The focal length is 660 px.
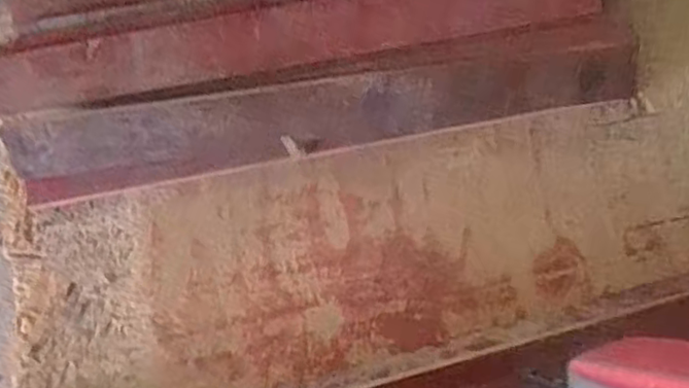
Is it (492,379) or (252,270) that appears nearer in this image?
(492,379)

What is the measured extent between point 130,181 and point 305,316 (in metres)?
0.19

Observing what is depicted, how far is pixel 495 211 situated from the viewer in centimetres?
55.0

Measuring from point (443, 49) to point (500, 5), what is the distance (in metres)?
0.07

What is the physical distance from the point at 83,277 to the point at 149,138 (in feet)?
0.43

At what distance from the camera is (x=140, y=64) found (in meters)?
0.54

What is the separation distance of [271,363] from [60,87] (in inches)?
11.02

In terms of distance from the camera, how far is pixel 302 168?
0.56 meters

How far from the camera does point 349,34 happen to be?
1.755 ft

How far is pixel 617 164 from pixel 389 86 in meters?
0.21

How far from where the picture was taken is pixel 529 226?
1.795ft

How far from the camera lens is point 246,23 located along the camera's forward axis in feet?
1.77

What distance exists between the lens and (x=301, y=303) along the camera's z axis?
53.7 centimetres

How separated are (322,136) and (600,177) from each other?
23.7cm

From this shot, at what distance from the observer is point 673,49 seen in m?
0.58

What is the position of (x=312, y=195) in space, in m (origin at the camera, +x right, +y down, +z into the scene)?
(-0.027, 0.001, 0.558)

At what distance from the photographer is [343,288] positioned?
539 millimetres

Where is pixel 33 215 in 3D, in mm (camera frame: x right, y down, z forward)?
(-269, 19, 570)

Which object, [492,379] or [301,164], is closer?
[492,379]

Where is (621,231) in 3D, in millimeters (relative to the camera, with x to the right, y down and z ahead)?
(229, 31, 548)
